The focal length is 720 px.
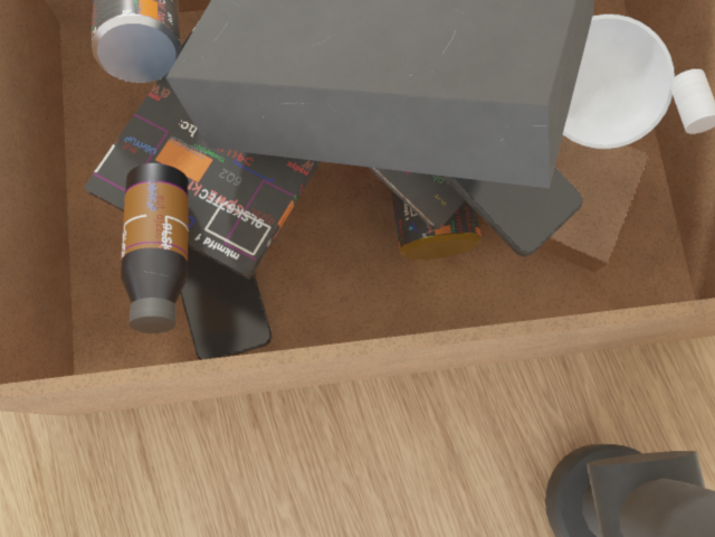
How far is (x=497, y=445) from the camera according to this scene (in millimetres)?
654

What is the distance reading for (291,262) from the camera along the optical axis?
2.229 feet

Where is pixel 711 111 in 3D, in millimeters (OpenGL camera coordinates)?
(265, 118, -546)

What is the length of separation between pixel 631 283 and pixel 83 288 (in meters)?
0.517

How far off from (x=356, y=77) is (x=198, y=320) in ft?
1.027

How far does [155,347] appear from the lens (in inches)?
25.77

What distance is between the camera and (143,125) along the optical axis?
56.5 cm

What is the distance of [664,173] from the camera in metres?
0.720

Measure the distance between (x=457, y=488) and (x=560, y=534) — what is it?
0.304 feet

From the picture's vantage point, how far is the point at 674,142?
27.43 inches

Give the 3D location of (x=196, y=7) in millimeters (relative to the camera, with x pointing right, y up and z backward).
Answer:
(-164, 265, -728)

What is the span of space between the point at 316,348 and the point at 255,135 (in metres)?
0.156

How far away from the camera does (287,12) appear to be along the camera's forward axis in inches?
18.67

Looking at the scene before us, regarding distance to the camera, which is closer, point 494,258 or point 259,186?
point 259,186

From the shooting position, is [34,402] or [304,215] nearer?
[34,402]

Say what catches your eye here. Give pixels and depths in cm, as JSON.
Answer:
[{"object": "cylinder", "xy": [695, 101], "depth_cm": 55.1}, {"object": "bowl", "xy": [619, 84], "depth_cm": 60.0}, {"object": "bottle", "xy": [154, 245], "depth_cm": 47.9}, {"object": "box", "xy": [389, 82], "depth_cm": 41.9}]

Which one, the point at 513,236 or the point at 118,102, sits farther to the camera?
the point at 118,102

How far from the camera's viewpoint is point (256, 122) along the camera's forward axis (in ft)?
1.578
